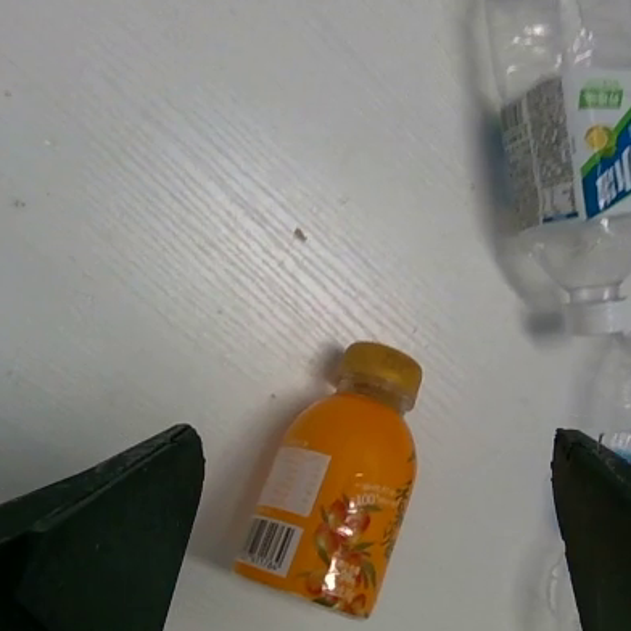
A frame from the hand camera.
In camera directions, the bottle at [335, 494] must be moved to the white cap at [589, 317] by 125 millimeters right, 77 millimeters up and 75 millimeters forward.
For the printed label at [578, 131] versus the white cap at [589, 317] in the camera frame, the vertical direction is up.
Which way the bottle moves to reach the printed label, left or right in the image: right.
